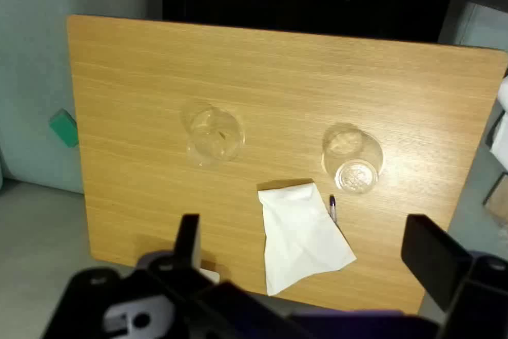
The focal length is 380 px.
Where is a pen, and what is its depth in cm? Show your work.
Pixel: (332, 201)
Opposite edges: (331, 194), (333, 220)
Size in pixels = √((333 - 331)² + (220 - 194)²) = 26 px
Actual size ≈ 4.5 cm
Distance = focal length × actual size / size in pixels = 380 × 4.5 / 26 = 65.8 cm
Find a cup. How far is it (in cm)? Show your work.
Pixel: (353, 155)
Opposite edges: (350, 192), (355, 128)
Size in pixels = √((355 - 350)² + (192 - 128)²) = 64 px
Actual size ≈ 10.1 cm
Distance = focal length × actual size / size in pixels = 380 × 10.1 / 64 = 60.0 cm
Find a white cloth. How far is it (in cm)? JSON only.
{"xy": [307, 248], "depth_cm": 66.7}
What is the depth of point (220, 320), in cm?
8.5
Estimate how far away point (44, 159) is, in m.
1.097
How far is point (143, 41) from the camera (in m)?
0.593
